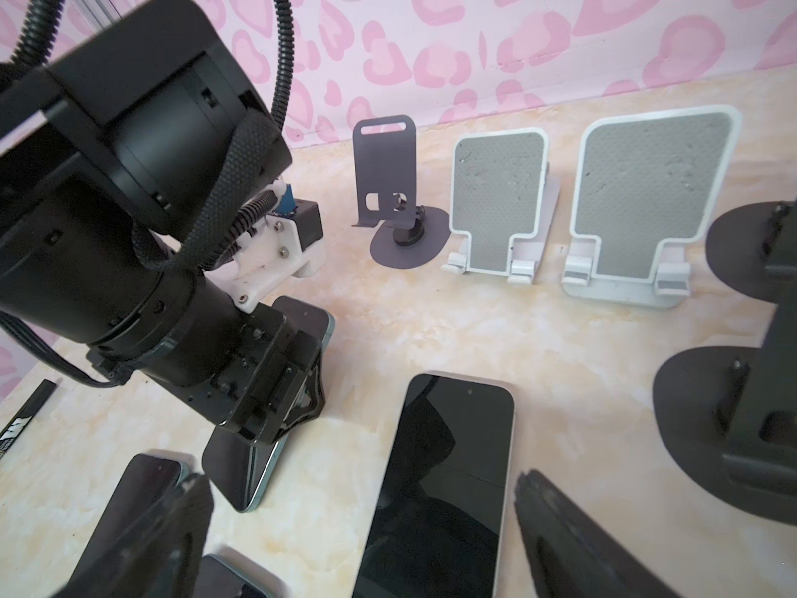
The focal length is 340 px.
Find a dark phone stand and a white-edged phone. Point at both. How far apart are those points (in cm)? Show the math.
Dark phone stand: at (386, 176), depth ≈ 28.6 cm
White-edged phone: at (447, 466), depth ≈ 20.4 cm
Offset across the image ≈ 19.5 cm
Depth offset = 28.6 - 20.4 = 8.2 cm
Total distance = √(offset across the image² + depth offset²) = √(19.5² + 8.2²) = 21.2 cm
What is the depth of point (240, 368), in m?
0.180
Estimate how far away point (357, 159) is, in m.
0.294
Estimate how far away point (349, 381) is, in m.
0.273
